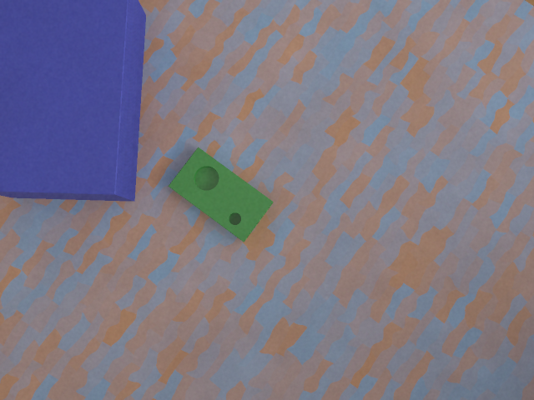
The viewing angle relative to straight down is 6 degrees.
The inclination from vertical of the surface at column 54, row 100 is 90 degrees.
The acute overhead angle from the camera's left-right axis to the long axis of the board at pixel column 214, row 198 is 36 degrees.
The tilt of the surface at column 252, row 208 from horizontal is 0 degrees.
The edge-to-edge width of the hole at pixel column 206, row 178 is 2.3 centimeters.
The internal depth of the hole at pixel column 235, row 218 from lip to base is 0.8 centimeters.
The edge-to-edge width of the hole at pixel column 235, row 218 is 1.1 centimeters.
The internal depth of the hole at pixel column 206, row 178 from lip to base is 0.6 centimeters.
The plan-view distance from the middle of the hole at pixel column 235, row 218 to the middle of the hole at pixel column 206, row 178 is 4.6 centimeters.
